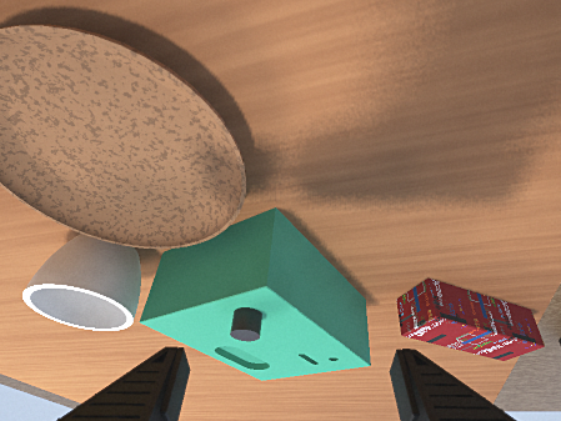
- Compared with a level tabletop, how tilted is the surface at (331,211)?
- approx. 0°
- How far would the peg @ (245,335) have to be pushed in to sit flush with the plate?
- approx. 1.3 cm
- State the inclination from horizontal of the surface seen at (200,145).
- approx. 0°
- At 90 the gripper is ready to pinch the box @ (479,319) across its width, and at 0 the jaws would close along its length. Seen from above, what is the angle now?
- approx. 23°
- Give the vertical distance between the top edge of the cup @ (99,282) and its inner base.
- approx. 3.9 cm
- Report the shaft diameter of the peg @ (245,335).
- approx. 1.6 cm
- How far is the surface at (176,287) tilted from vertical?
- approx. 0°
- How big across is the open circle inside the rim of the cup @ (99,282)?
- approx. 5.8 cm
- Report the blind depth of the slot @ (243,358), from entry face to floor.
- approx. 0.5 cm
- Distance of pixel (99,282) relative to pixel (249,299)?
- approx. 9.6 cm
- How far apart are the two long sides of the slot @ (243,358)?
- approx. 2.2 cm
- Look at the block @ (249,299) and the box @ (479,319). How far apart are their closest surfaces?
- approx. 2.4 cm
